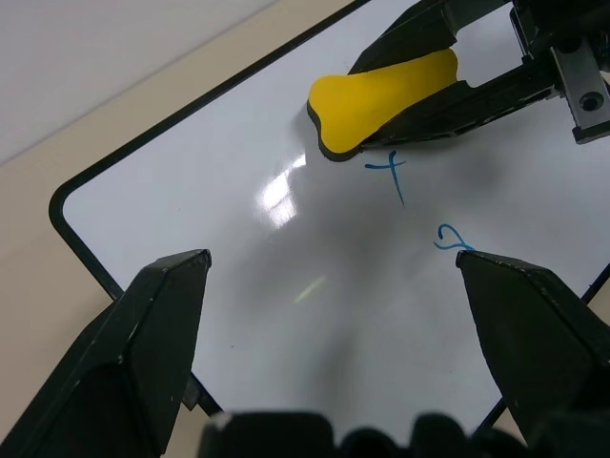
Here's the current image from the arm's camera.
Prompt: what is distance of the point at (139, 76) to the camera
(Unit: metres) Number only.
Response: 0.180

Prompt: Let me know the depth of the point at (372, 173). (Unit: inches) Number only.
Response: 7.2

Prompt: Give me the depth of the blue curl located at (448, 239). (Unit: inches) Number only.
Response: 7.2

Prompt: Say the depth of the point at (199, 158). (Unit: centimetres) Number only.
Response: 16.6

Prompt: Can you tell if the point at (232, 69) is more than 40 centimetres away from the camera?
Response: no

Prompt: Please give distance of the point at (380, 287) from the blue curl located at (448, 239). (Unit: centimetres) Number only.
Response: 4.3

